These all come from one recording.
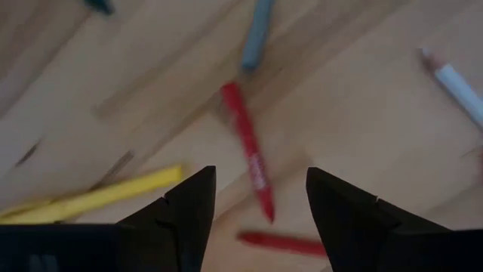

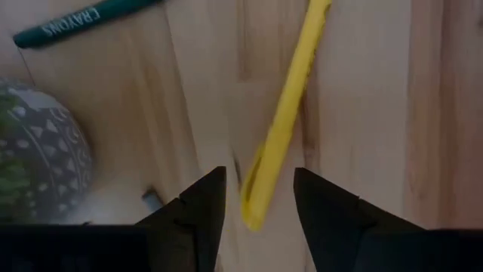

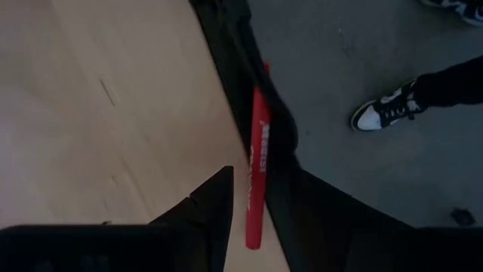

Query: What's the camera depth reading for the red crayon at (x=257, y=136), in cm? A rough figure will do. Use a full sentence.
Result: Seen from the camera, the red crayon at (x=257, y=136) lies at a depth of 12cm.
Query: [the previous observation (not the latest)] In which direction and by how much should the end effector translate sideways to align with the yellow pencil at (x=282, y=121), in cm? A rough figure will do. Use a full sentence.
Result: The left-right offset of the yellow pencil at (x=282, y=121) with respect to the end effector is 1cm right.
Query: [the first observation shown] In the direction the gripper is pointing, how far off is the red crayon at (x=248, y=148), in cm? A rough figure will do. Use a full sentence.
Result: Along where the gripper points, the separation between its tips and the red crayon at (x=248, y=148) is 3cm.
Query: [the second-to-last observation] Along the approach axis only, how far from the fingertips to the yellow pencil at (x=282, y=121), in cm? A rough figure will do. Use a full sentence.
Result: In the gripper's forward direction, the gap from the tips to the yellow pencil at (x=282, y=121) measures 2cm.
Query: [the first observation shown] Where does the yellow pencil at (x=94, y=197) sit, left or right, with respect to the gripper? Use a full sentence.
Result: The yellow pencil at (x=94, y=197) lies to the gripper's left.
